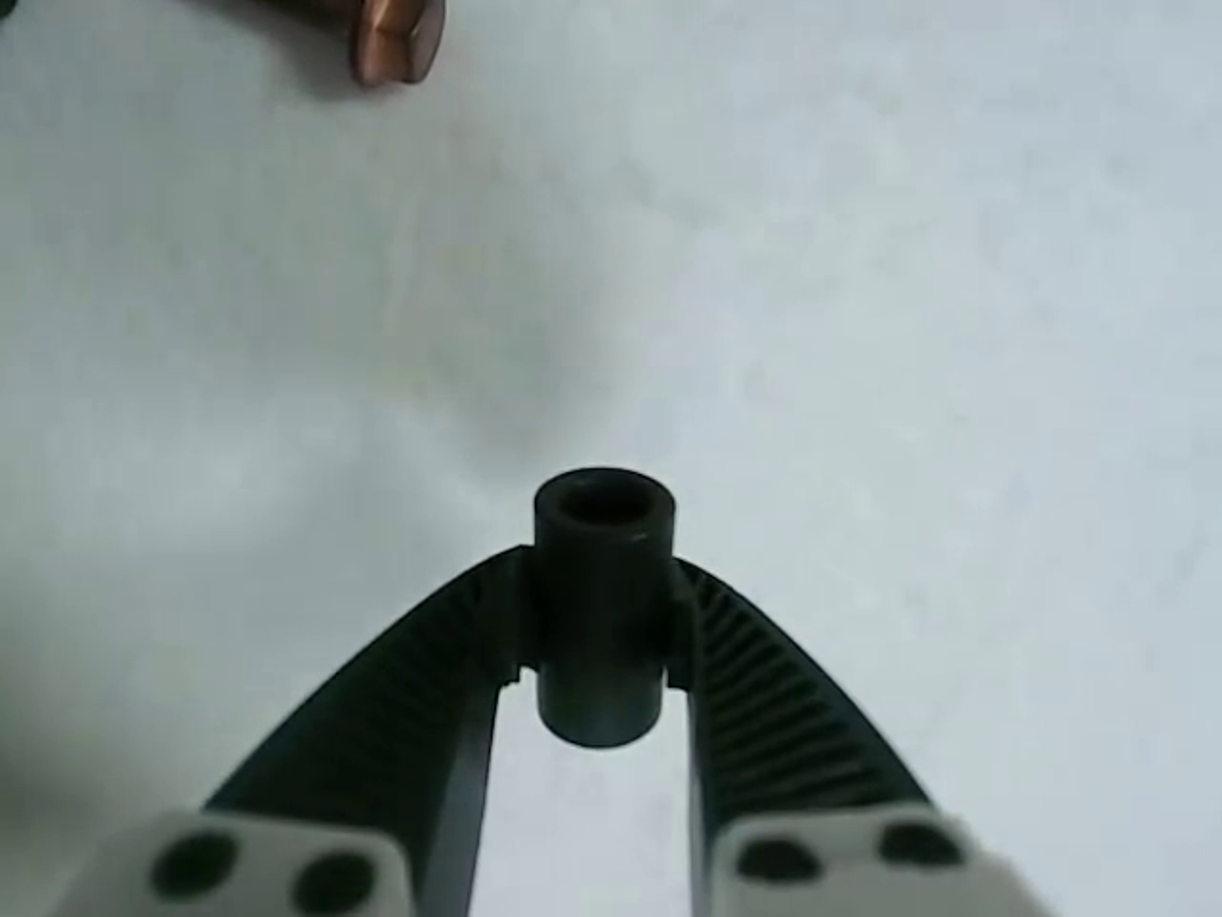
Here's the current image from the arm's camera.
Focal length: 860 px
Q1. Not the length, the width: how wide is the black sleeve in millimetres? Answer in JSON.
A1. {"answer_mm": 21}

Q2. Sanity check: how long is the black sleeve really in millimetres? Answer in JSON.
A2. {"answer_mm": 41}

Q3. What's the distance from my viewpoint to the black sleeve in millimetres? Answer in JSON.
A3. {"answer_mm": 119}

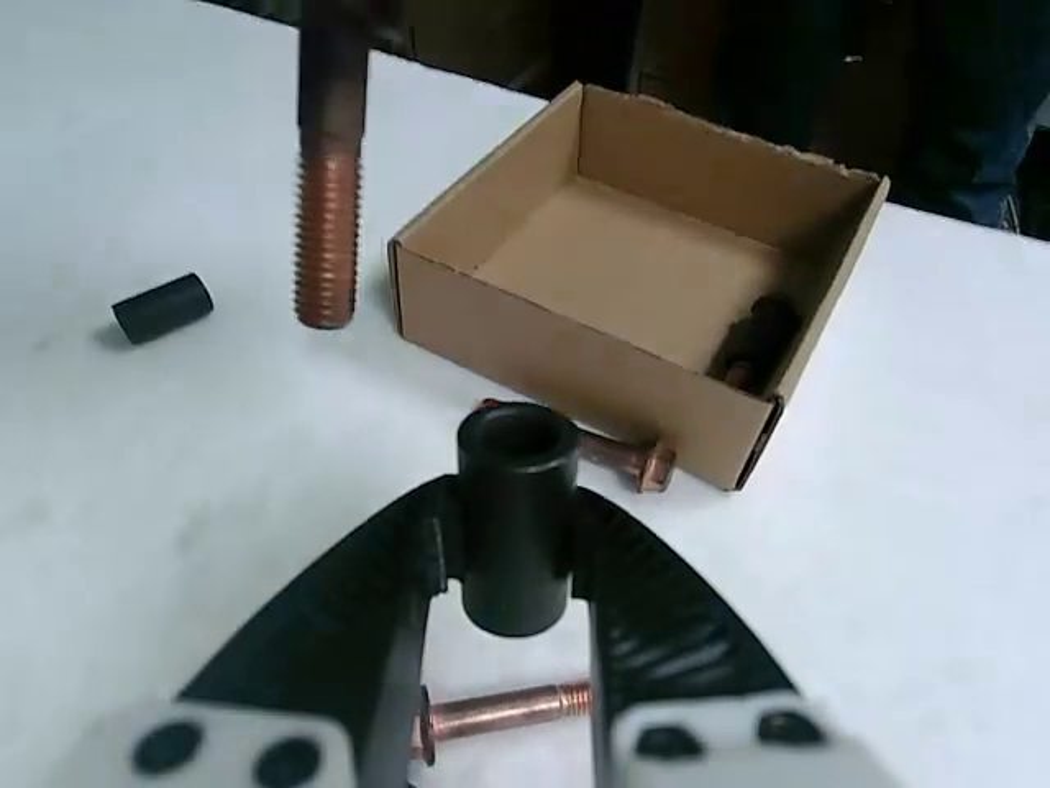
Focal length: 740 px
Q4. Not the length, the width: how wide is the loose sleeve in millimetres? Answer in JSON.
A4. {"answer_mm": 18}

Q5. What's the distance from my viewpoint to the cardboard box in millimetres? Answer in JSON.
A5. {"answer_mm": 271}

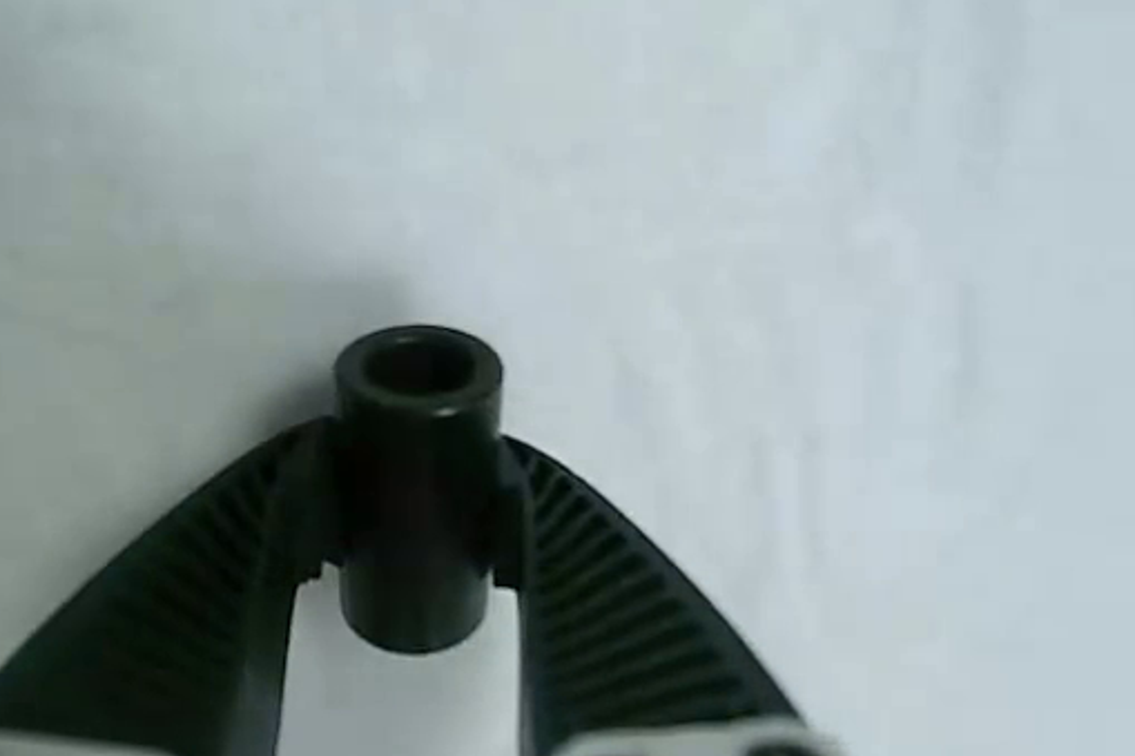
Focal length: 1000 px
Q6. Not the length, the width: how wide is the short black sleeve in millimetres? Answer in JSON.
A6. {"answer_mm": 23}

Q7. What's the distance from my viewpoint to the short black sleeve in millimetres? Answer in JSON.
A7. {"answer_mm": 117}

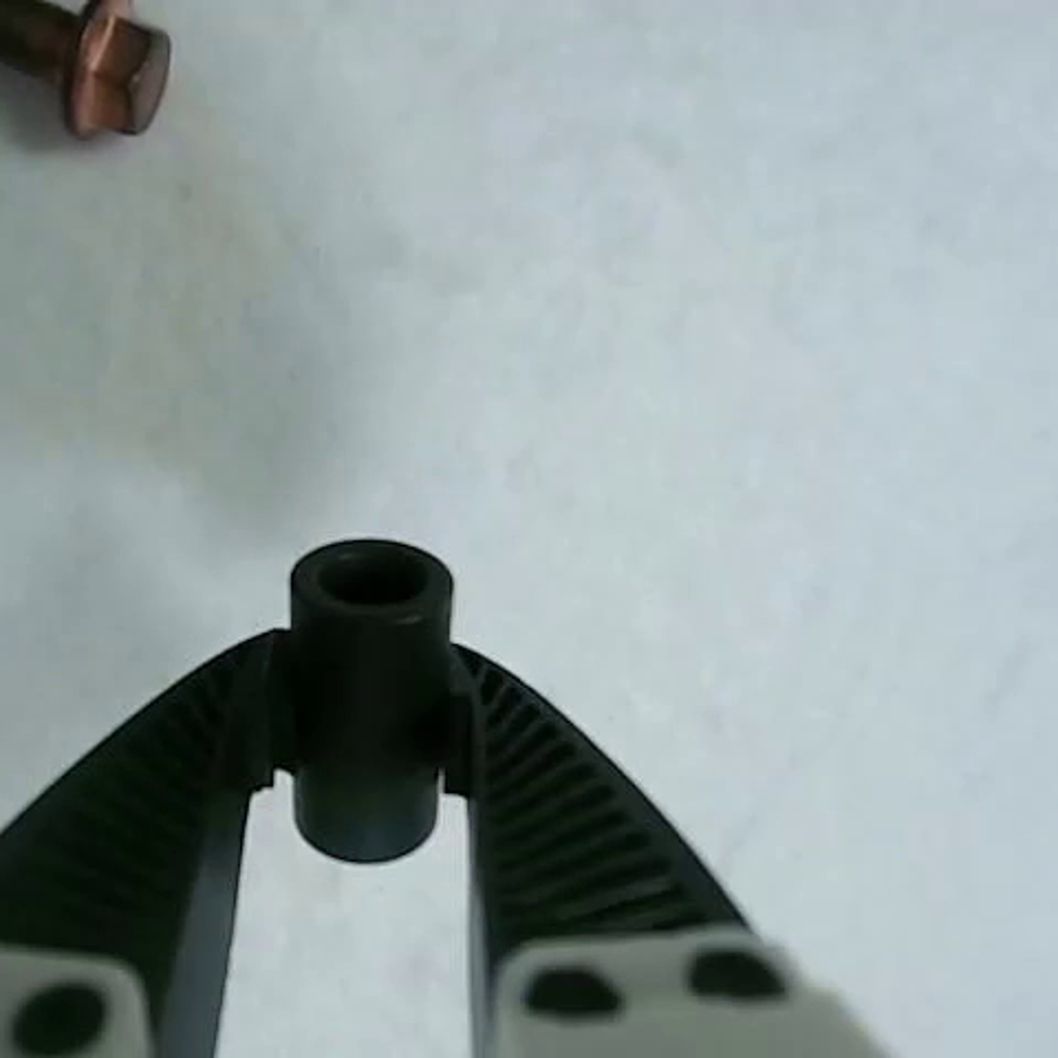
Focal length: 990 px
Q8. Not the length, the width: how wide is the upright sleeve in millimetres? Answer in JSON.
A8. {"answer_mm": 20}

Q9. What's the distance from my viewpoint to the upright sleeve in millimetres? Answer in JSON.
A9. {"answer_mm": 111}

